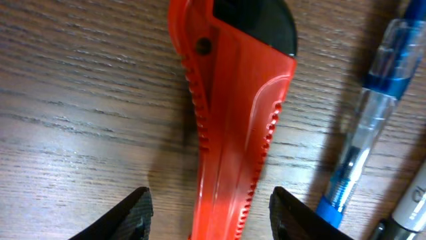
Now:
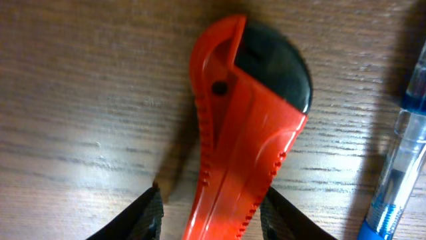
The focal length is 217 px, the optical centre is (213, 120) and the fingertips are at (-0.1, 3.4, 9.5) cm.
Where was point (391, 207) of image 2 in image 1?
[347, 181]
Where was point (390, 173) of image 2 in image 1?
[349, 149]
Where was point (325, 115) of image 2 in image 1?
[298, 89]
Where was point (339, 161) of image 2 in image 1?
[306, 136]
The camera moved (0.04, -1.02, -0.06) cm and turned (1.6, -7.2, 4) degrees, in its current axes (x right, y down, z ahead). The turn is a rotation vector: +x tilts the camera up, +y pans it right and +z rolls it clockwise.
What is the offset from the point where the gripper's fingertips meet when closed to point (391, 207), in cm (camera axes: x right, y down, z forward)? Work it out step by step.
Match in image 1: (347, 181)
Lens distortion: small
With the camera's turn undone = (347, 181) rotated by (-1.6, 7.2, -4) degrees = (394, 182)
Parallax in y = 182 - 207 = -25 px
Pixels from centre = 182 - 120 = 62 px
Depth = (focal length · move down - pixels from centre · move ahead) / parallax = (217 · (-1.02) - 62 · (-0.06)) / (-25) = (-221.34 - (-3.72)) / (-25) = -217.62 / (-25) = 8.7 cm
Right of the camera = (x - centre x) · depth / focal length = (391 - 213) · 8.7 / 217 = 7.1 cm
Down from the camera = (y - centre y) · depth / focal length = (207 - 120) · 8.7 / 217 = 3.5 cm
Offset = (right, down, depth) - fingertips = (7.1, 3.5, 8.7) - (-0.1, 3.4, 9.5) = (7.2, 0.1, -0.8) cm
Between the fingers? no
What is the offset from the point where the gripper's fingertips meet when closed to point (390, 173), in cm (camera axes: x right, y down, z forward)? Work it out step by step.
Match in image 1: (349, 149)
Lens distortion: small
With the camera's turn undone = (349, 149) rotated by (-1.6, 7.2, -4) degrees = (393, 147)
Parallax in y = 147 - 173 = -26 px
Pixels from centre = 147 - 120 = 27 px
Depth = (focal length · move down - pixels from centre · move ahead) / parallax = (217 · (-1.02) - 27 · (-0.06)) / (-26) = (-221.34 - (-1.62)) / (-26) = -219.72 / (-26) = 8.5 cm
Right of the camera = (x - centre x) · depth / focal length = (390 - 213) · 8.5 / 217 = 6.9 cm
Down from the camera = (y - centre y) · depth / focal length = (173 - 120) · 8.5 / 217 = 2.1 cm
Offset = (right, down, depth) - fingertips = (6.9, 2.1, 8.5) - (-0.1, 3.4, 9.5) = (7.0, -1.3, -1.0) cm
Between the fingers? no
